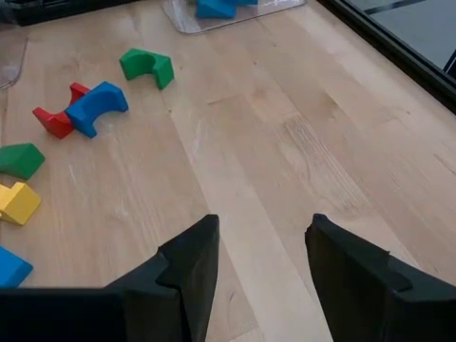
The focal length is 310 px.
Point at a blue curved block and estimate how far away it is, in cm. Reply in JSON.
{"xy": [104, 100], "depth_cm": 35.9}
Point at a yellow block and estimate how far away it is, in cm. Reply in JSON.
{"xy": [6, 203], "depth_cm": 26.7}
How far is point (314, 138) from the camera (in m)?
0.335
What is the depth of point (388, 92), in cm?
37.4
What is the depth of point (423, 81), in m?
0.375
